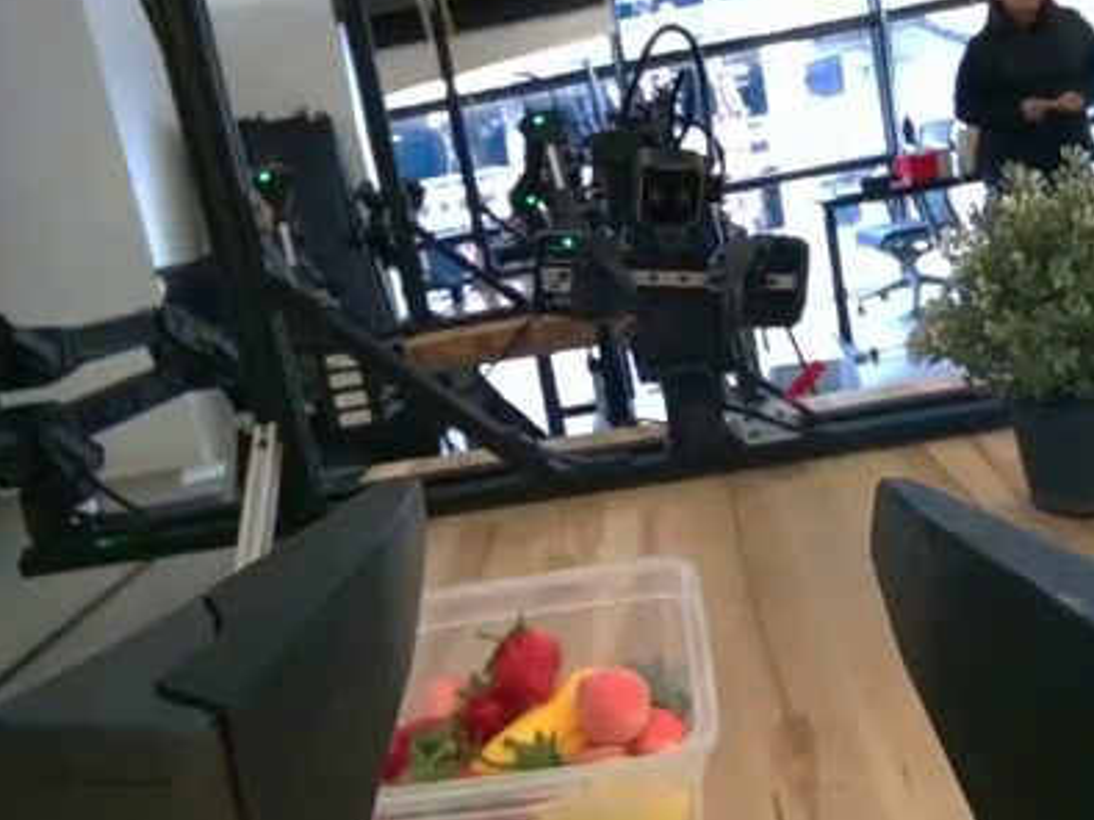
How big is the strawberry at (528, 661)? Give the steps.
True size: about 3.6 cm
Edges: (507, 704), (543, 632)
Size in the image = sqrt((543 - 507)^2 + (704 - 632)^2) = 80 px
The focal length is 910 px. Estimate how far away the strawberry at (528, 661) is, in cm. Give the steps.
Depth = focal length * true size / size in the image = 910 * 3.6 / 80 = 41.0 cm
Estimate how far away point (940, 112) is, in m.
4.226
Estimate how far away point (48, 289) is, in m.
3.811
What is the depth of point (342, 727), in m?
0.078
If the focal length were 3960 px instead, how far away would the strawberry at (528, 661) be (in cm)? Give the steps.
Depth = focal length * true size / size in the image = 3960 * 3.6 / 80 = 178.2 cm
